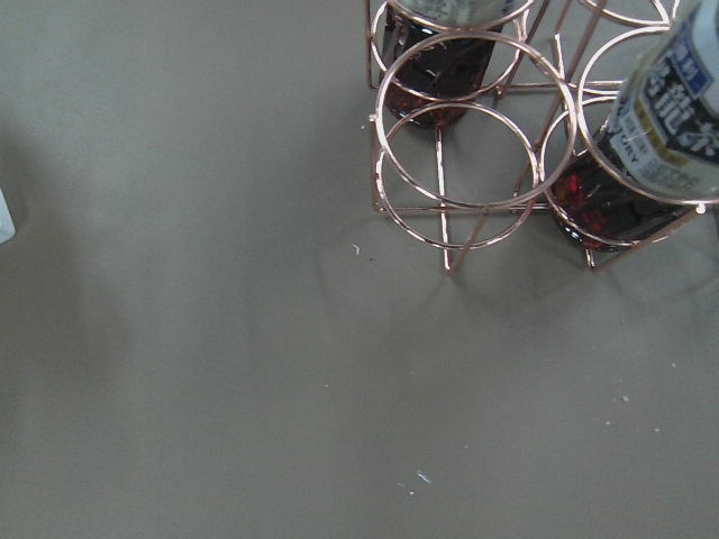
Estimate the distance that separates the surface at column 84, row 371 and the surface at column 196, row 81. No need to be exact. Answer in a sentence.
It comes to 21 centimeters.
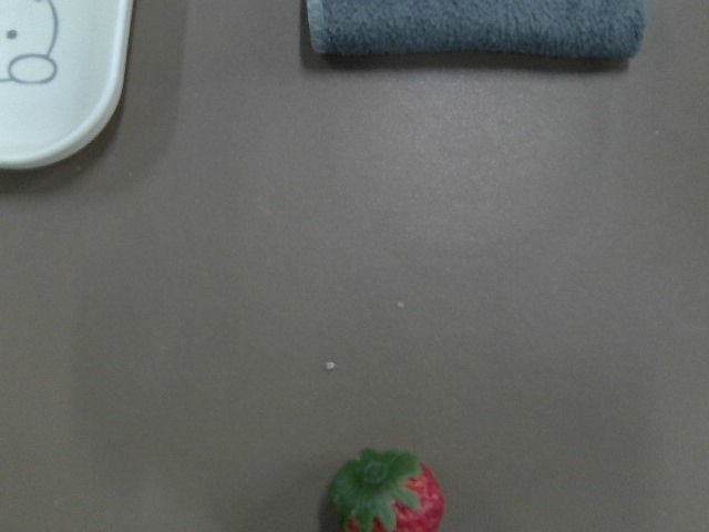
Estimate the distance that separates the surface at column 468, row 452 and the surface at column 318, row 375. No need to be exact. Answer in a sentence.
It comes to 6 centimeters.
